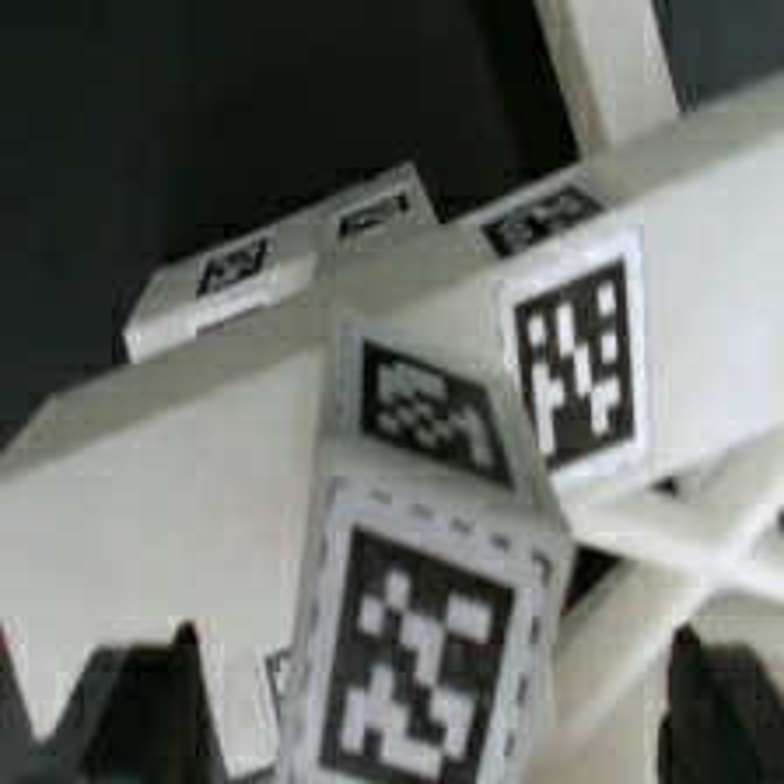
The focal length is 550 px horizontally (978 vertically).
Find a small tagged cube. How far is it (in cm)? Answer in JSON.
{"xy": [439, 547], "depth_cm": 6.2}
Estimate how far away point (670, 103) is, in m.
0.16
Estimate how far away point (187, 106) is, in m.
0.18
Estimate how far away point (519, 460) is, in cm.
7.2
